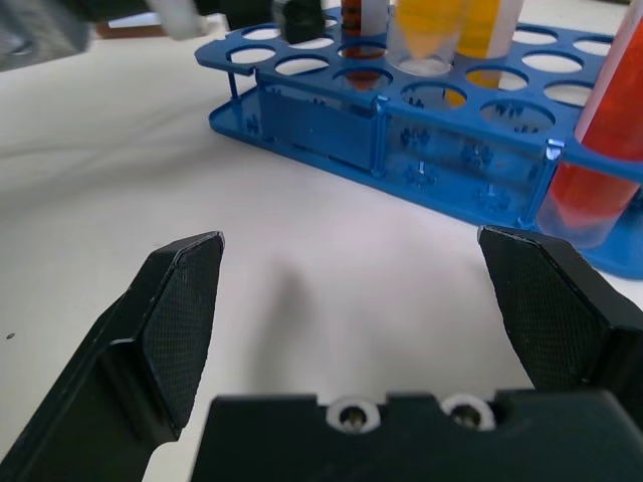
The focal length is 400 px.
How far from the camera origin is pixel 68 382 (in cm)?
5.5

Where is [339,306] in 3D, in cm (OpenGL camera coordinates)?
(0.8, -2.5, -14.7)

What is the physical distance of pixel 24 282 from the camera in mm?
163

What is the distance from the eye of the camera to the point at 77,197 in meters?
0.202

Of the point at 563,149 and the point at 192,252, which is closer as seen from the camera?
the point at 192,252

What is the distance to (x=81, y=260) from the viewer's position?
17.0 cm

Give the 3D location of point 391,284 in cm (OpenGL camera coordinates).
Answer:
(2.9, -1.7, -15.4)

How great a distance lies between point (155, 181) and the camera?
8.21 inches

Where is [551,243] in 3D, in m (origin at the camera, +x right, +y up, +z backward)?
(0.047, -0.001, -0.079)

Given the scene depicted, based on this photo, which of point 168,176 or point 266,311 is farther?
point 168,176

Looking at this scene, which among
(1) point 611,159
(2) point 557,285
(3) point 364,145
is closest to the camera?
(2) point 557,285

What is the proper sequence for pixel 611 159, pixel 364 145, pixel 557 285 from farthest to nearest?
pixel 364 145, pixel 611 159, pixel 557 285

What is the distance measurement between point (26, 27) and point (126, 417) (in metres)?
0.111

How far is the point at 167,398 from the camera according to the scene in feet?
0.219

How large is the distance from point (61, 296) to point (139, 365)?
12.1cm

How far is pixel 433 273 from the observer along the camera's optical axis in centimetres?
15.6

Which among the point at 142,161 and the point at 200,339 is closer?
the point at 200,339

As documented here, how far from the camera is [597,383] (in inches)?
2.50

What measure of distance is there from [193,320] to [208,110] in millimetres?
214

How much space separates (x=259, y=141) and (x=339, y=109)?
5.9cm

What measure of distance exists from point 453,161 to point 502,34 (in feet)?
0.220

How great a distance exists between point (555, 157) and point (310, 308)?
0.349 ft

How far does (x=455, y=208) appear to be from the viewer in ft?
0.591
